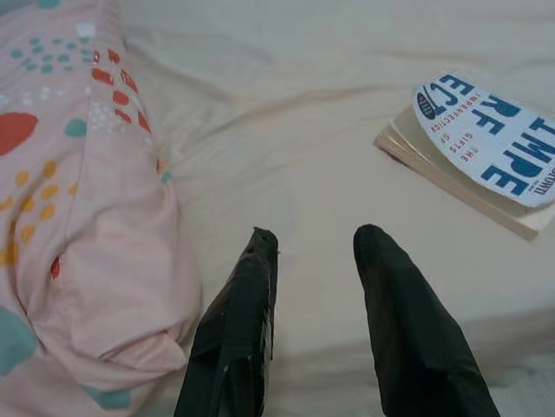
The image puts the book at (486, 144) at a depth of 38.5 centimetres.
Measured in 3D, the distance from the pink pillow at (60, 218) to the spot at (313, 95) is 35.7 centimetres.
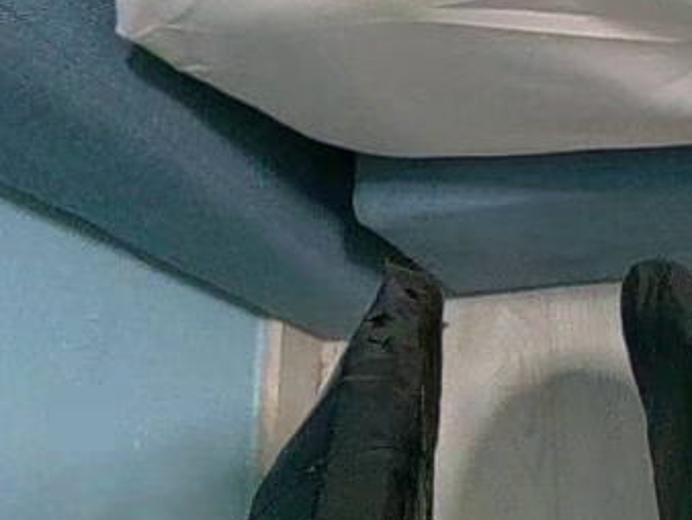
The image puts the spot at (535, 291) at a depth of 65.3 centimetres.
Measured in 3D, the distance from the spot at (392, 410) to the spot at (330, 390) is 0.7 centimetres.
